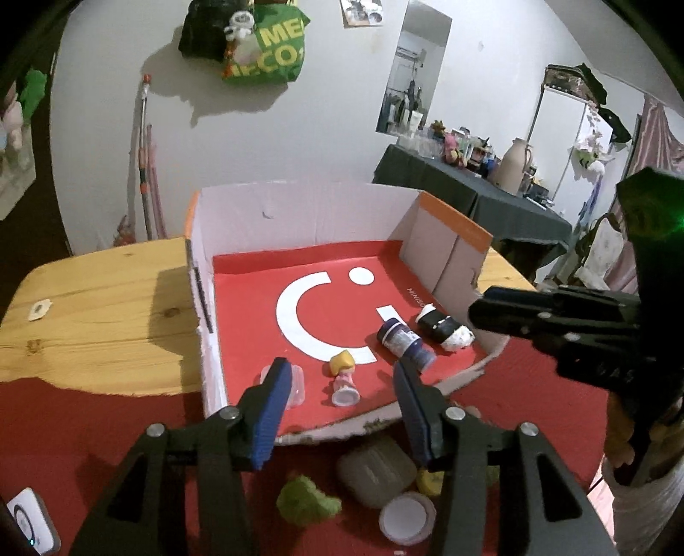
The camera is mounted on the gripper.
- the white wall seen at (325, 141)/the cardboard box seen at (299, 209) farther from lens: white wall
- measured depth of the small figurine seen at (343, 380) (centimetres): 19.5
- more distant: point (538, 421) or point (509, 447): point (538, 421)
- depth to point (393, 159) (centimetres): 123.2
